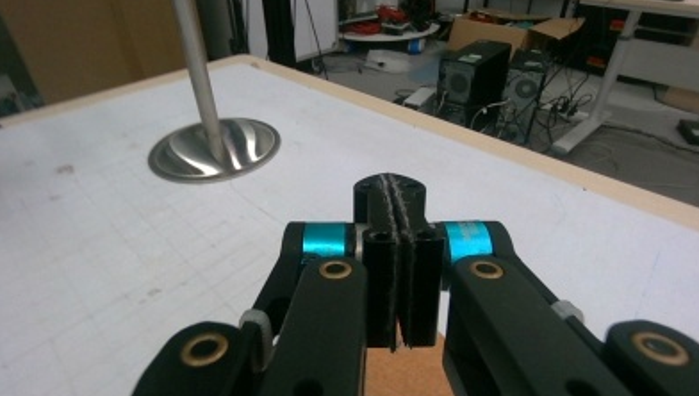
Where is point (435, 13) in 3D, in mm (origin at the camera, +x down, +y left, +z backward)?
(-1579, -739, -3290)

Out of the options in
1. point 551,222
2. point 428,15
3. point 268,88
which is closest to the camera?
point 551,222

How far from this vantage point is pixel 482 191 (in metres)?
0.371

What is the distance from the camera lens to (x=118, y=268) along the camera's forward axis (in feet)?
0.976

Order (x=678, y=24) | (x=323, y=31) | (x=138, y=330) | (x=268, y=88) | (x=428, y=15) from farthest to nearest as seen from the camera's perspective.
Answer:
(x=428, y=15) → (x=323, y=31) → (x=678, y=24) → (x=268, y=88) → (x=138, y=330)

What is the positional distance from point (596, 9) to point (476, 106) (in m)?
1.241

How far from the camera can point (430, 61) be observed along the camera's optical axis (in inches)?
109.34

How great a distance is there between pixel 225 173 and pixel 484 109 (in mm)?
1426

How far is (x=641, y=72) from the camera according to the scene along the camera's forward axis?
5.153ft

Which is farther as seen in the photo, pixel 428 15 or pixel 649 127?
pixel 428 15

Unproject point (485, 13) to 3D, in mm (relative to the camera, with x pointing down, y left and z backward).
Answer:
(-1276, -942, -2658)

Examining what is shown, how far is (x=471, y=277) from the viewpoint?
0.218 feet

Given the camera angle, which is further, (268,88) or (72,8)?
(72,8)

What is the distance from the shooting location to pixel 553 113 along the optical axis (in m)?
1.870

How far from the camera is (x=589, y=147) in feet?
5.602

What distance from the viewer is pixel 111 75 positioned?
1744 mm

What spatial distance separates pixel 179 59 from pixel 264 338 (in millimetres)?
2150

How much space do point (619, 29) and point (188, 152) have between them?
2612mm

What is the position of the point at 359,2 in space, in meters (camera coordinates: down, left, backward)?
(-1.554, -0.078, -3.056)

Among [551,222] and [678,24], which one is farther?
[678,24]

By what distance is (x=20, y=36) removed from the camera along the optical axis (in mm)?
1484

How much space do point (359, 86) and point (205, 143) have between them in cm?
206.1

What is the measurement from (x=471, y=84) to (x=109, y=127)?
4.725ft
